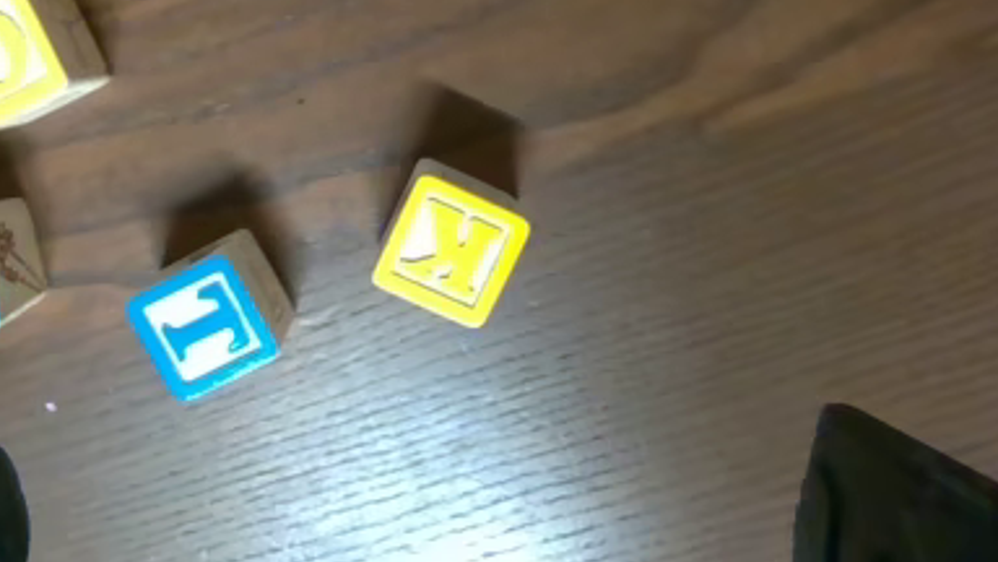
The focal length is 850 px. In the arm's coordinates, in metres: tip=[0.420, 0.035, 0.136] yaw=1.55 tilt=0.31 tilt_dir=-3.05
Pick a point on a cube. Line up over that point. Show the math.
Cube: pixel (456, 240)
Where the gripper would land: (410, 282)
Offset right in the image ~ 0.011 m
Offset up in the image ~ 0.010 m
Image right, in the arm's axes = (cos(yaw), sin(yaw)) = (cos(1.55), sin(1.55)) = (0.021, 1.000)
Image up, in the arm's axes = (-sin(yaw), cos(yaw)) = (-1.000, 0.021)
Move = offset right * image right + offset up * image up = 0.011 * (0.021, 1.000) + 0.010 * (-1.000, 0.021) = (-0.010, 0.011) m
Goal = tip + move = (0.420, 0.035) + (-0.010, 0.011) = (0.410, 0.046) m
Length of the move = sqrt((-0.010)**2 + 0.011**2) = 0.015 m
Already lined up (within 0.02 m)? 0.015 < 0.02, so yes
